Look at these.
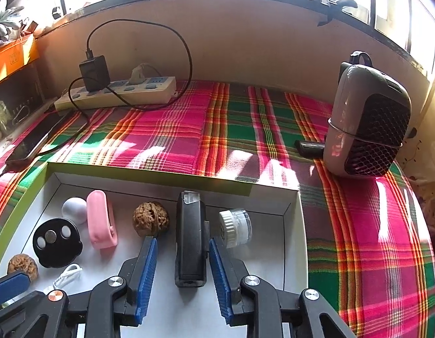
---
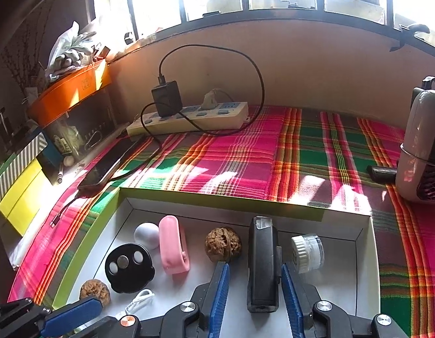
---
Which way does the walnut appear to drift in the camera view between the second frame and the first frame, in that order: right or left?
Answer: left
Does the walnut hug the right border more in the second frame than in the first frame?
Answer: yes
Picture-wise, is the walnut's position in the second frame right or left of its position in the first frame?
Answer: right
